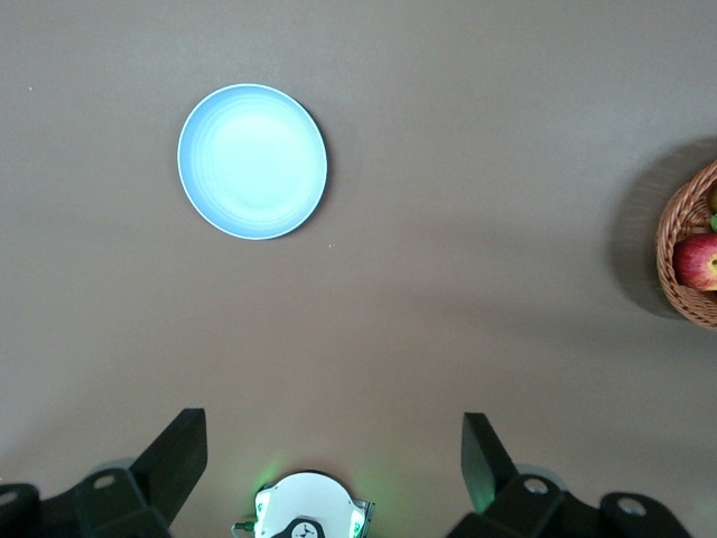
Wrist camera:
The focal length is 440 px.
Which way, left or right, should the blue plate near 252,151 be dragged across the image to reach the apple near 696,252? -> Right
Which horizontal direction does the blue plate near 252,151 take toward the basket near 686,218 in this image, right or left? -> Right
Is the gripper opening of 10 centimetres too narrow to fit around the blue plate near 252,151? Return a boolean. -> True
